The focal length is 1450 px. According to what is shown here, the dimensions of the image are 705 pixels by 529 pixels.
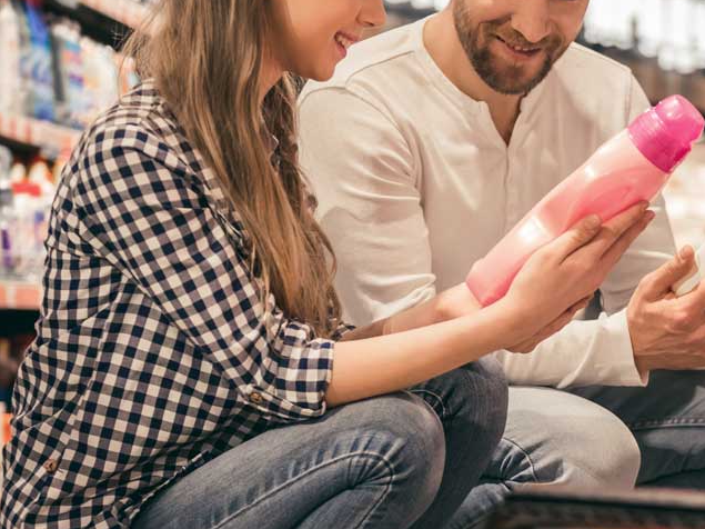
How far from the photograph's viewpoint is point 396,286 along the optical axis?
1894 mm

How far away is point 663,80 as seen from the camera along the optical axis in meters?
13.8

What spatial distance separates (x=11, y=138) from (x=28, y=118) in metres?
0.12

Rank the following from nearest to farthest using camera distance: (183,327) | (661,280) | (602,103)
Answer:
(183,327) < (661,280) < (602,103)

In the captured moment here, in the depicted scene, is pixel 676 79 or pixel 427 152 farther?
pixel 676 79

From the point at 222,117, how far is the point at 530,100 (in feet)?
2.24

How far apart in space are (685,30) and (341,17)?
13.2 m

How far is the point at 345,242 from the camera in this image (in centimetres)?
194

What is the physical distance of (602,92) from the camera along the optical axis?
2.20 metres

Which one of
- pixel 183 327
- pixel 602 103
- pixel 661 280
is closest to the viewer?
pixel 183 327

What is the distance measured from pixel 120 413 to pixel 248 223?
243mm

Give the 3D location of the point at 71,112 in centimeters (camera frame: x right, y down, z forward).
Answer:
(-84, -45, 439)

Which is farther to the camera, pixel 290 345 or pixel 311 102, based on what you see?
pixel 311 102

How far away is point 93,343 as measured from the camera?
5.00ft

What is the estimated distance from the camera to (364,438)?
147 centimetres

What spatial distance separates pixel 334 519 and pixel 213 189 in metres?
0.37

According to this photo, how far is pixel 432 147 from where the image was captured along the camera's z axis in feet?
6.72

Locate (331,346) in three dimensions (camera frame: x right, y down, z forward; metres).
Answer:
(-0.02, 0.09, 1.51)

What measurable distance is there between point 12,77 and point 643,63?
1016cm

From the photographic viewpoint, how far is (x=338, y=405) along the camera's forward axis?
153cm

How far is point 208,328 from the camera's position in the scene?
4.83 feet

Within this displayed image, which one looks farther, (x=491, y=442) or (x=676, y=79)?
(x=676, y=79)

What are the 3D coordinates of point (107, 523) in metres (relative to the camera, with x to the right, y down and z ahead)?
(-0.25, 0.27, 1.50)
